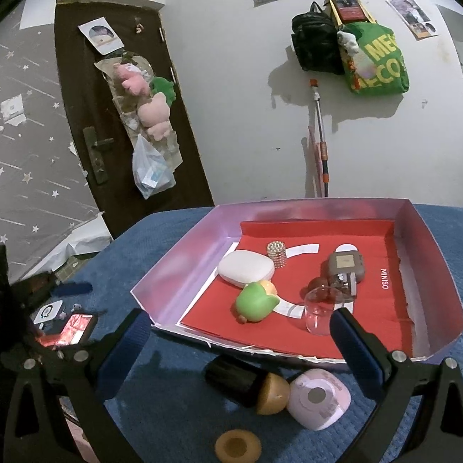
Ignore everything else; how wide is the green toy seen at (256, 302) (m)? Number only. 0.04
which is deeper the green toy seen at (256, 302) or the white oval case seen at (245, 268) white oval case
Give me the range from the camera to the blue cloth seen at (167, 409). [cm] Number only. 16
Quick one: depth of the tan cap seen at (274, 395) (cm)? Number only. 13
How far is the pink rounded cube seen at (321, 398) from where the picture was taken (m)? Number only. 0.13
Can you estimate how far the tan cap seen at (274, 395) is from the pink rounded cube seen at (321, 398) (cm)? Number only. 4
